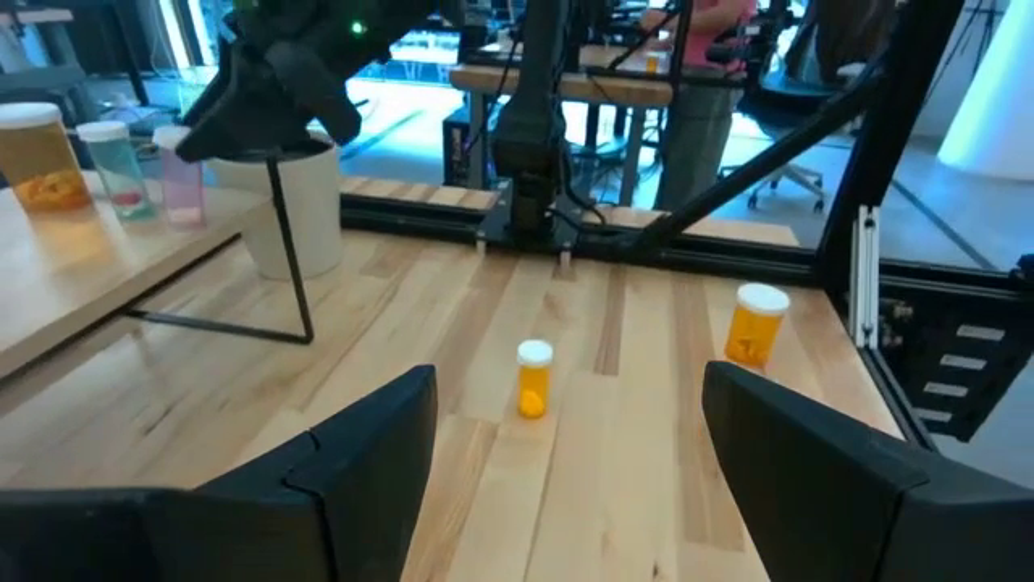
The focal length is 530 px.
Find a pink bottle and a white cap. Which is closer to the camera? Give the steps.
Pink bottle: pixel (181, 175), depth ~ 34.4 cm
White cap: pixel (760, 298), depth ~ 46.7 cm
Comparison: 34.4 < 46.7
Answer: pink bottle
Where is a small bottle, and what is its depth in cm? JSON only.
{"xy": [533, 350], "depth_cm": 39.9}
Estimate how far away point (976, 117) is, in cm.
339.7
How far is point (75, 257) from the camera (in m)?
0.31
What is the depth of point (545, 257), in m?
0.66
